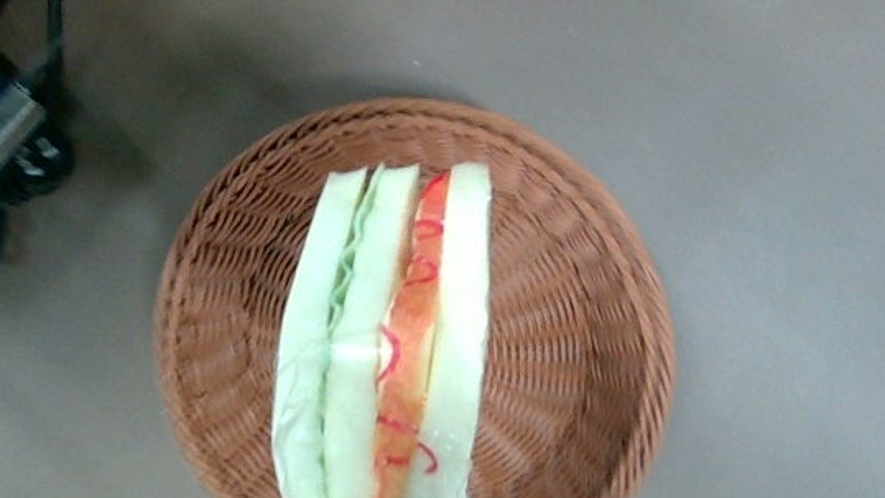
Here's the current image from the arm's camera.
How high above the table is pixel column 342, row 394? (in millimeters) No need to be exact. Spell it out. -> Two hundred sixty-four millimetres.
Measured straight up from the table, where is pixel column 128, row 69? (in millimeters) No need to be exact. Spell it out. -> Zero millimetres.
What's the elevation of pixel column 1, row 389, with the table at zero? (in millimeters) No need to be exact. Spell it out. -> Zero millimetres.
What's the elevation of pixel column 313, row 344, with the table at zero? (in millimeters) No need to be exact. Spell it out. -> Two hundred fifty-four millimetres.
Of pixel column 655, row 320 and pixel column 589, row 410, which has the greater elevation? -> Pixel column 655, row 320.
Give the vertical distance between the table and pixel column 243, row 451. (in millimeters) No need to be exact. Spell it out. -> Thirty-one millimetres.
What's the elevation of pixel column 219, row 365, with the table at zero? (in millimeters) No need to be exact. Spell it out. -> Twenty-eight millimetres.
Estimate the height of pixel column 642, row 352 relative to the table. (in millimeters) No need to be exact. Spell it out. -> Forty-six millimetres.
